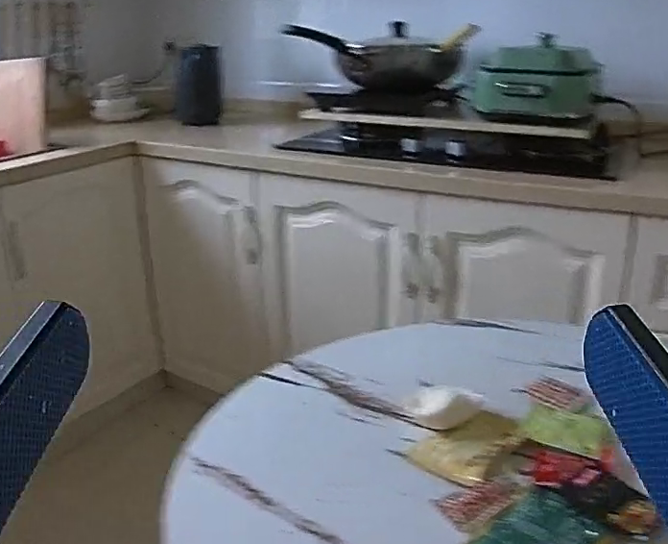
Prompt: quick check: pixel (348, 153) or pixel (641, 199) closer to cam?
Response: pixel (641, 199)

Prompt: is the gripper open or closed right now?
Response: The gripper is open, with its two blue fingers wide apart.

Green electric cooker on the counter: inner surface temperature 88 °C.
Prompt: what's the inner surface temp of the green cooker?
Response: The green cooker's inner surface is at 88 °C.

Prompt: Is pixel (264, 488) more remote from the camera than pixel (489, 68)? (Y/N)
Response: N.

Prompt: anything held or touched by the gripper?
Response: Nothing held, fingers look empty

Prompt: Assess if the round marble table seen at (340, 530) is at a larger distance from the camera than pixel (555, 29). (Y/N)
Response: N.

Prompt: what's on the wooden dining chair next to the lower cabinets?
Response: No chair visible, just a round table

